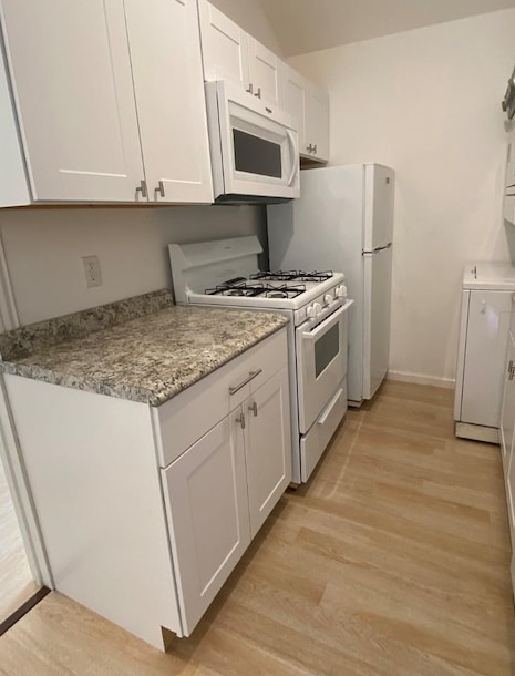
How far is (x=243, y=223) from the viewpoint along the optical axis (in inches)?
100

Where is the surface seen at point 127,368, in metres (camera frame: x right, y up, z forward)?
(-0.37, -0.08, 1.16)

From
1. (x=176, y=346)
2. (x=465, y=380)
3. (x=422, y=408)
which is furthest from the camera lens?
(x=422, y=408)

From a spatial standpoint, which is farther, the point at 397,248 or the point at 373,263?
the point at 397,248

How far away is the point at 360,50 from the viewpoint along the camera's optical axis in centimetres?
252

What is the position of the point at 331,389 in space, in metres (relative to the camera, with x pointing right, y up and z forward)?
(0.42, -0.27, 2.17)

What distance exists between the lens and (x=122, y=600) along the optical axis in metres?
1.40

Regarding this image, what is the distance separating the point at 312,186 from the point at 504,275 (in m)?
1.24

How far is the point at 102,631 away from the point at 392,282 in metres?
2.56

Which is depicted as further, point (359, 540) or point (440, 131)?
point (440, 131)

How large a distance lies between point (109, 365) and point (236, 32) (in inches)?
61.7

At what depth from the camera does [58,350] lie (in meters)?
1.38

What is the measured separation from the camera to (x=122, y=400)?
1.08 metres

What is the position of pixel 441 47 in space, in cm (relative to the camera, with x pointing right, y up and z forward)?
(119, 188, 230)

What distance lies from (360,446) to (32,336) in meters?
1.76

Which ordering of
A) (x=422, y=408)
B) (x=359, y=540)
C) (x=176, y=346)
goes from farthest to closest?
(x=422, y=408), (x=359, y=540), (x=176, y=346)

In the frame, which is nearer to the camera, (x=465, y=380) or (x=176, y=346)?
(x=176, y=346)

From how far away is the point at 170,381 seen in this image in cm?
106

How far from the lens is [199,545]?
1282 millimetres

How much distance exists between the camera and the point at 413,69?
94.9 inches

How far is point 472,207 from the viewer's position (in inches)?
98.3

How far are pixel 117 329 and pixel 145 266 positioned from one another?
0.39m

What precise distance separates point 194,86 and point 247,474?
4.91ft
